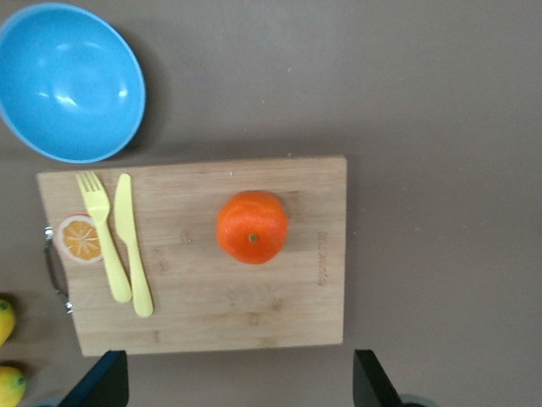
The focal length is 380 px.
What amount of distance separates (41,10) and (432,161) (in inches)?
15.80

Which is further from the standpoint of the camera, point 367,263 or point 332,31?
point 367,263

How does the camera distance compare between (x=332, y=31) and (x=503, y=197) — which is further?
(x=503, y=197)

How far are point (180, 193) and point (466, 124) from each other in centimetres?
31.6

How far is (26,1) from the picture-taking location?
0.362 m

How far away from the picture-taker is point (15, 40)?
0.331 meters

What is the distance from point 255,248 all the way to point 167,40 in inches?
8.72

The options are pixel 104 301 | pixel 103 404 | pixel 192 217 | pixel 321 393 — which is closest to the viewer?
pixel 103 404

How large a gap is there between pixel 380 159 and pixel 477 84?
4.83 inches

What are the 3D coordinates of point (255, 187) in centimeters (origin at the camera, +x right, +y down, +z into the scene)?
(-1.7, -1.7, 41.2)

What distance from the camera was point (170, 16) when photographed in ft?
1.214

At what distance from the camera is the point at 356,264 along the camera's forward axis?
0.459m

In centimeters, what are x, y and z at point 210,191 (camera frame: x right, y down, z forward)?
(-6.5, -1.3, 41.2)

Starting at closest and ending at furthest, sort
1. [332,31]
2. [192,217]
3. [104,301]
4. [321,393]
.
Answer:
[332,31] < [192,217] < [104,301] < [321,393]

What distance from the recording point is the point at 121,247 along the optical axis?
0.426 metres

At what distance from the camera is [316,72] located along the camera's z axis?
0.391m

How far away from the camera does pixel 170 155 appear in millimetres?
412

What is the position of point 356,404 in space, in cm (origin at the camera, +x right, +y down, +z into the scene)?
(3.3, 7.7, 14.4)

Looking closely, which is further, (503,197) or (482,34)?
(503,197)

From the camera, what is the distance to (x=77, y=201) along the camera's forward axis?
1.341 feet

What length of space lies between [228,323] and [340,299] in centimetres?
13.8

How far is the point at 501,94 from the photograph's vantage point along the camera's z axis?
1.326 feet

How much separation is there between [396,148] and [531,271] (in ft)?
0.785
